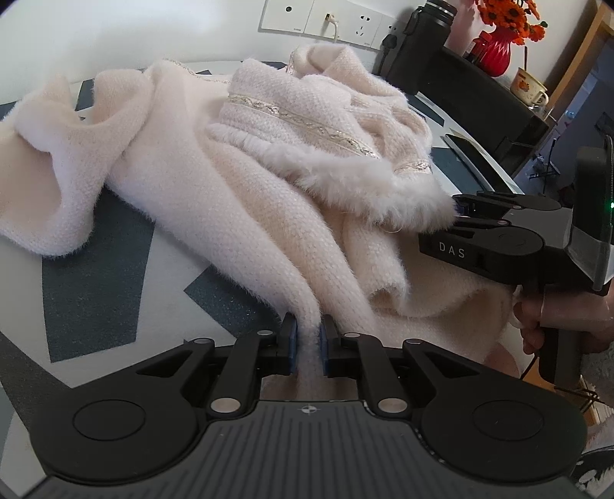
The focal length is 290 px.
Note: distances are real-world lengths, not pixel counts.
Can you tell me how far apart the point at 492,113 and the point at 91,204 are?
0.702 metres

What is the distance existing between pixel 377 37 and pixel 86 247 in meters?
0.642

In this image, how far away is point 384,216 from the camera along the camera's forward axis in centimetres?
16.1

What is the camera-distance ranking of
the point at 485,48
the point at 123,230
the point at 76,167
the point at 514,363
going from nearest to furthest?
the point at 76,167 → the point at 123,230 → the point at 514,363 → the point at 485,48

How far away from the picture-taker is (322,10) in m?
0.382

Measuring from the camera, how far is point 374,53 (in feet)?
1.682

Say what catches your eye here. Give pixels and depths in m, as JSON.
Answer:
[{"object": "table", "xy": [92, 276], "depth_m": 0.149}]

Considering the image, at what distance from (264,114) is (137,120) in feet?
0.379

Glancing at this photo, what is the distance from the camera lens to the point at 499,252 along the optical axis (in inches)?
4.98

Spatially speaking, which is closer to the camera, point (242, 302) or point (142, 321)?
point (142, 321)

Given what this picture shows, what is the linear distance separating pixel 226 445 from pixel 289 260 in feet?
0.361

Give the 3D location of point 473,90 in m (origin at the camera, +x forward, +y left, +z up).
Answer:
(0.494, -0.380, 0.374)

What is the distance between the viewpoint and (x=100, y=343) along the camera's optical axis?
129 mm

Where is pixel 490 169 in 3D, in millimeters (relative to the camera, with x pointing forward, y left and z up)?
(411, -320, 148)

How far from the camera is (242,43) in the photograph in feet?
1.266

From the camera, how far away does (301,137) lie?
0.187 meters

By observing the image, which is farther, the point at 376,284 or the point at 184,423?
the point at 376,284

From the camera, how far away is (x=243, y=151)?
0.582ft
